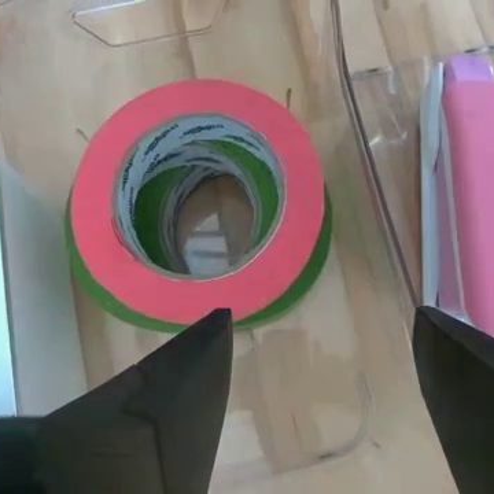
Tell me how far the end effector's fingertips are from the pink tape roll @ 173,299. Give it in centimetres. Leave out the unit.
10.5
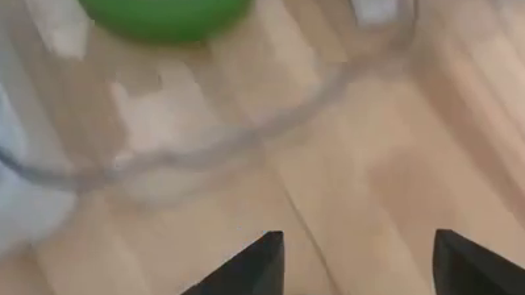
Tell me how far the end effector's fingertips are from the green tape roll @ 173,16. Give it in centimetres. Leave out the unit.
20.4
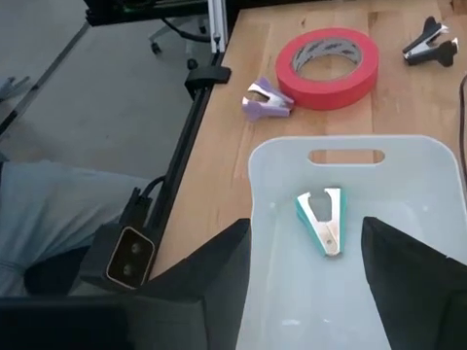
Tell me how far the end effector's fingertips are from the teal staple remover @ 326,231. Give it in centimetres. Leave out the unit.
14.9
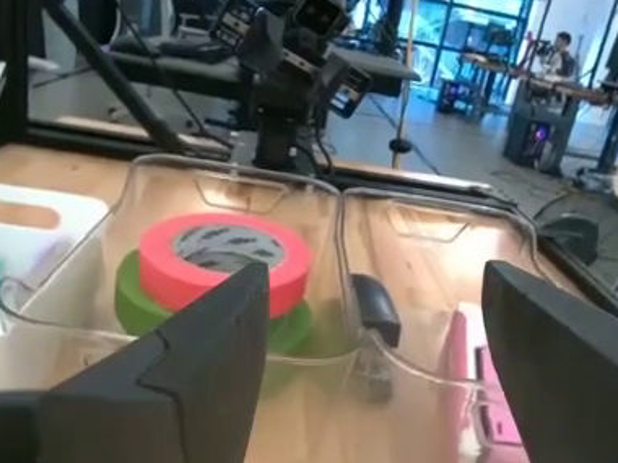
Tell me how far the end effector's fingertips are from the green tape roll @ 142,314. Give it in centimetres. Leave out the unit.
26.3
